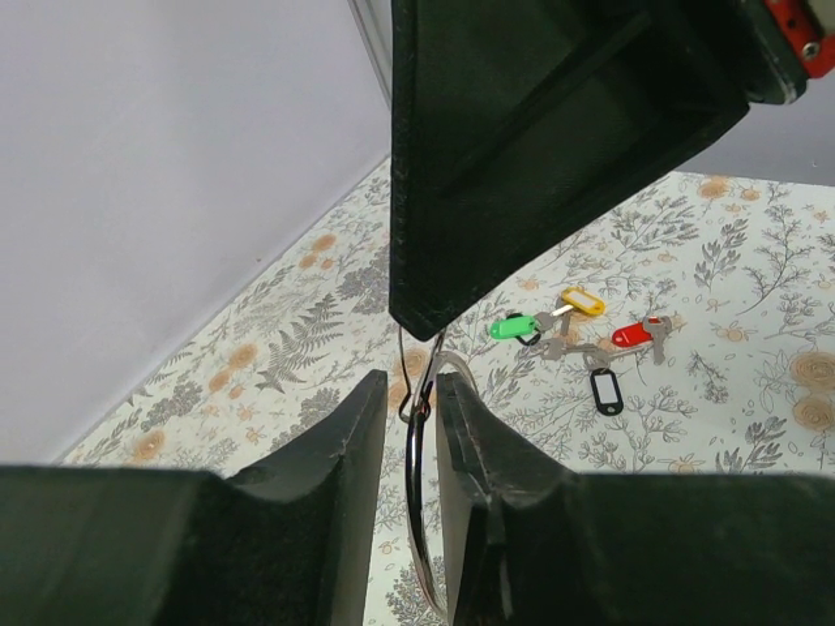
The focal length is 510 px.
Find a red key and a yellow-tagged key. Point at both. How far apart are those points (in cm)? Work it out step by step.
Red key: at (633, 335), depth ≈ 47.1 cm
Yellow-tagged key: at (587, 303), depth ≈ 51.2 cm
Gap in the image plane ≈ 4.3 cm
Depth gap = 51.2 - 47.1 = 4.1 cm
Distance = √(gap in the image plane² + depth gap²) = √(4.3² + 4.1²) = 5.9 cm
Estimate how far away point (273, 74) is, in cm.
71.6
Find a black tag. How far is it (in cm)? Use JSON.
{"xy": [604, 384], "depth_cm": 44.6}
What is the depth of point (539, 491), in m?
0.067
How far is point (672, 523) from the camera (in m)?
0.031
